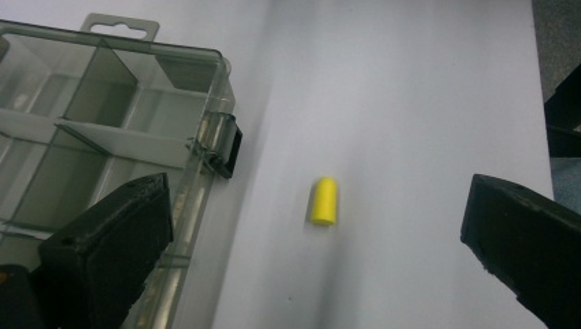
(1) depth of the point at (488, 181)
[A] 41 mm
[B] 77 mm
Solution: [B]
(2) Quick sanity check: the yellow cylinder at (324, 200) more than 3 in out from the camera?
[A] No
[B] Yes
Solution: [B]
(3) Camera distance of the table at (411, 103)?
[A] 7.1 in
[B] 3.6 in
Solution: [A]
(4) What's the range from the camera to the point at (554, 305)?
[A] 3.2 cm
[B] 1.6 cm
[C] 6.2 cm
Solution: [C]
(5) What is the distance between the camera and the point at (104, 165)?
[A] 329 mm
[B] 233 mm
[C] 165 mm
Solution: [C]
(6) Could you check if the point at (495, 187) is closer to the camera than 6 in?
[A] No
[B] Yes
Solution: [B]
